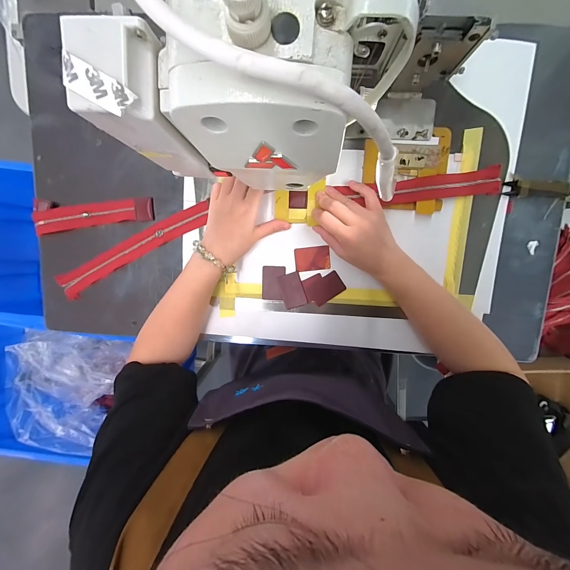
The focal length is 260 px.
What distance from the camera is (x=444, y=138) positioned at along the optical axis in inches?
13.99

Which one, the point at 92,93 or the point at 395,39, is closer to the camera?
the point at 92,93

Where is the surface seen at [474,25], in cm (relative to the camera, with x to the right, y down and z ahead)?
(18.2, -24.9, 24.9)

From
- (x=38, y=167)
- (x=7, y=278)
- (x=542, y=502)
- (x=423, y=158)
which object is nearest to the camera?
(x=542, y=502)

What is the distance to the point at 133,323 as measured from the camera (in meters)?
0.417

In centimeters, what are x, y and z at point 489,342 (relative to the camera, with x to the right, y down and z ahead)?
(26.1, 7.4, 33.1)

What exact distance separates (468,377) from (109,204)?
0.565 m

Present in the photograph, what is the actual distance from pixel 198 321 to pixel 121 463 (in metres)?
0.190

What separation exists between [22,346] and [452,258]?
964 millimetres

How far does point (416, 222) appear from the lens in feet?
1.239

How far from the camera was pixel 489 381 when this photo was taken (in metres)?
0.319

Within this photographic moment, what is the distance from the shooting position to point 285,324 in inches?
18.16

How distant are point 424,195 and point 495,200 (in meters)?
0.106

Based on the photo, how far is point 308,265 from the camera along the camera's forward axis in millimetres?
388

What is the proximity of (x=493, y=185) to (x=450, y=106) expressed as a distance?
12.4 centimetres

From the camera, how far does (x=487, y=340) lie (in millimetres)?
332

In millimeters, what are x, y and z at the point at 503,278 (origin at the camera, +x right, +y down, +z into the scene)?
(323, -10, 383)

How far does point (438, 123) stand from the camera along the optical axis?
1.188ft

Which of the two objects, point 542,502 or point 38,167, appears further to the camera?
point 38,167

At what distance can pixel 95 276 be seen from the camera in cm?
40.9

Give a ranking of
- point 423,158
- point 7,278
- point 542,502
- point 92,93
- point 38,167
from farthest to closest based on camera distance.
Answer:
1. point 7,278
2. point 38,167
3. point 423,158
4. point 542,502
5. point 92,93

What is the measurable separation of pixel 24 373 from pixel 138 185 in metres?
0.657

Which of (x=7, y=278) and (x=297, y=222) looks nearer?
(x=297, y=222)
